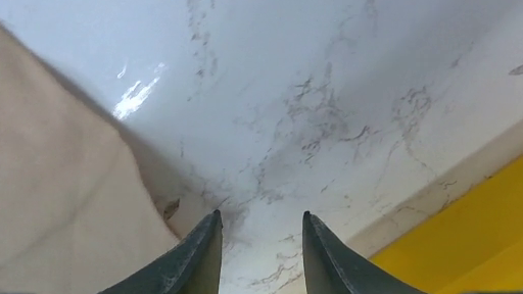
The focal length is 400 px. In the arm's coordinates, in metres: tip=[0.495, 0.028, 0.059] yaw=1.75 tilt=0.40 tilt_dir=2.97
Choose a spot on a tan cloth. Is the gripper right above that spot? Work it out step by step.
Tan cloth: at (49, 214)
Spot straight below the gripper: (249, 169)
Gap right in the image ~ -0.094 m
Gap up in the image ~ -0.018 m
Image right, in the arm's axes = (cos(yaw), sin(yaw)) = (cos(1.75), sin(1.75)) = (-0.178, 0.984)
Image up, in the arm's axes = (-sin(yaw), cos(yaw)) = (-0.984, -0.178)
Move = gap right * image right + gap up * image up = -0.094 * (-0.178, 0.984) + (-0.018) * (-0.984, -0.178) = (0.034, -0.089) m
New position = tip + move = (0.495, 0.028) + (0.034, -0.089) = (0.529, -0.061) m
Length of the move = sqrt(0.034**2 + (-0.089)**2) = 0.095 m
Lined up (within 0.02 m)? 0.095 >= 0.02, so no
